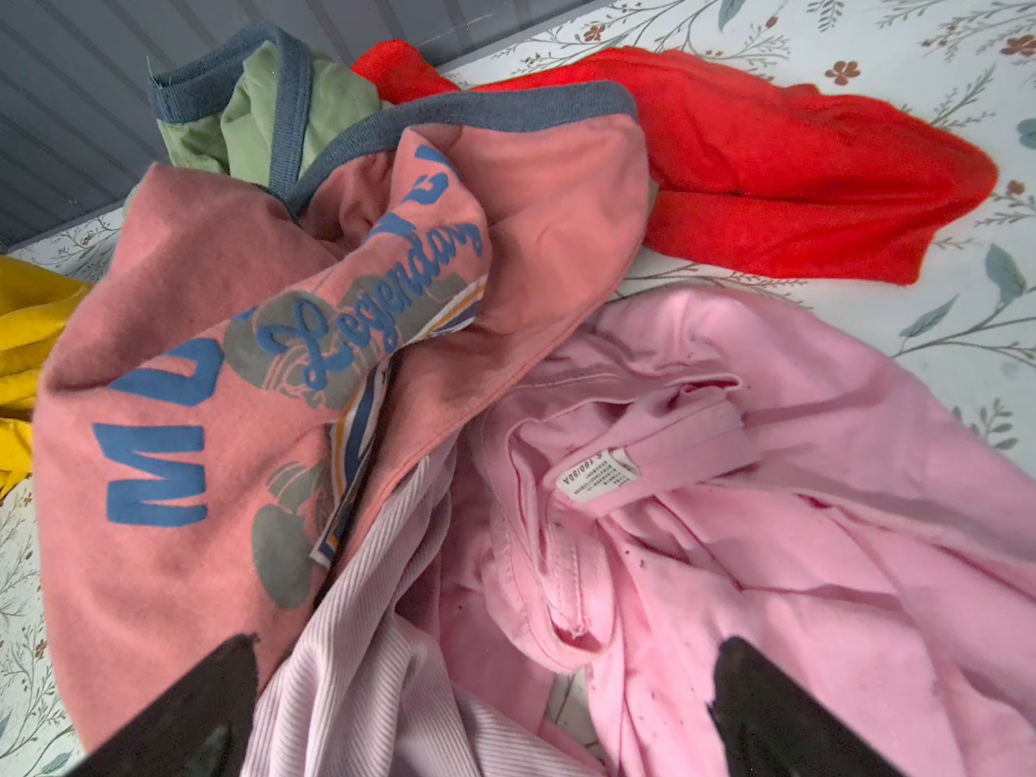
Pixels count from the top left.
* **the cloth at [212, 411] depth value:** 13 centimeters
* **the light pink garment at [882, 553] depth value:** 17 centimeters
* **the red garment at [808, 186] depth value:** 22 centimeters
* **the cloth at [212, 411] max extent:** 26 centimeters
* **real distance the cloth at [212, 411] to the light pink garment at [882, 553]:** 23 centimeters
